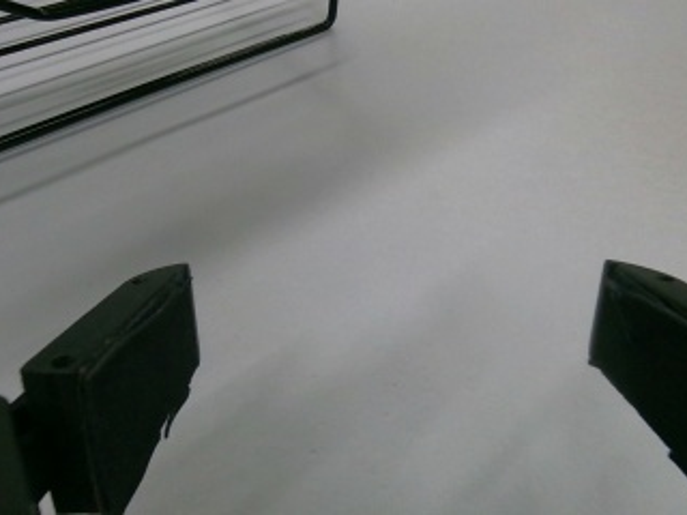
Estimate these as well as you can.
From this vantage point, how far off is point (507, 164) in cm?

18.2 centimetres

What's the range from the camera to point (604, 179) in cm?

18.0 centimetres

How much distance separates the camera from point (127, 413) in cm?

6.8 centimetres

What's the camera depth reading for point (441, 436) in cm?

12.2 centimetres

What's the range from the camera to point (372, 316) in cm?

14.1 centimetres

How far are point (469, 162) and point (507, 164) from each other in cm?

1.5 centimetres

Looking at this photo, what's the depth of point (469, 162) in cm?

18.2 centimetres

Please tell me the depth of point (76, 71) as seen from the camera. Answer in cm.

20.1 centimetres

